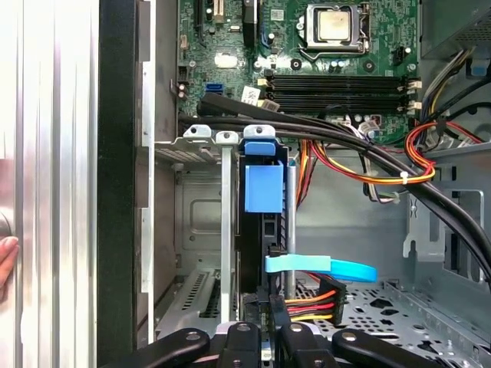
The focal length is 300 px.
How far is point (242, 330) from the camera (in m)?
0.110
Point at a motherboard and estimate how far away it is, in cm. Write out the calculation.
Location: (314, 55)
Edge pixels: (179, 71), (417, 71)
Size in pixels = 417 - 179 = 238 px
Physical size ≈ 24.3 cm
Depth = focal length * physical size / size in pixels = 300 * 24.3 / 238 = 30.6 cm
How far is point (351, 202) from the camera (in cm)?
32.5
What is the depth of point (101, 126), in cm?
15.1
